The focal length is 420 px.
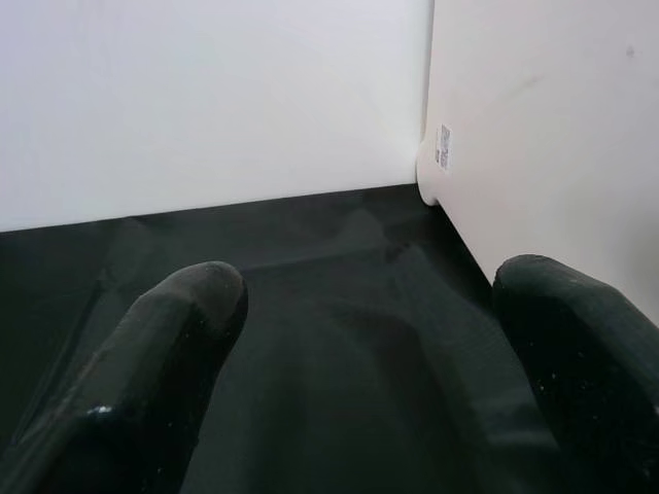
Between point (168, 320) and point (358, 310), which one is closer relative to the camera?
point (168, 320)

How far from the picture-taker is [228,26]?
1.592 feet

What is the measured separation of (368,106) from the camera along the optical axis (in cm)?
55.2

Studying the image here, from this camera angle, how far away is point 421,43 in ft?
1.672

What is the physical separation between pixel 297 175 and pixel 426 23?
253mm

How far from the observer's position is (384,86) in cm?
53.9

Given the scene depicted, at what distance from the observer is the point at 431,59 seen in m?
0.497

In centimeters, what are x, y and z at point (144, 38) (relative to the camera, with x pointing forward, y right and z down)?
(48.5, -21.9, -24.1)

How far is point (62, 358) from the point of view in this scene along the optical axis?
424 mm

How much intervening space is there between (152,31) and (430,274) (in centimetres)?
42.2

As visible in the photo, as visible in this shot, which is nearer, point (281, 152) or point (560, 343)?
point (560, 343)

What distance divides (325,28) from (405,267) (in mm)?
297

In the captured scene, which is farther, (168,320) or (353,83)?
(353,83)

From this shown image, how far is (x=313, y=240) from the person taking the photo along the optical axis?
53.6cm

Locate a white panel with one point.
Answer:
(535, 135)

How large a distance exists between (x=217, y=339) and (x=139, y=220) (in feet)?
1.918

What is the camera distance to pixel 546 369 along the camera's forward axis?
0.078 meters

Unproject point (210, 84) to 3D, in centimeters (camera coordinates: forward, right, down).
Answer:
(51.9, -15.2, -20.0)
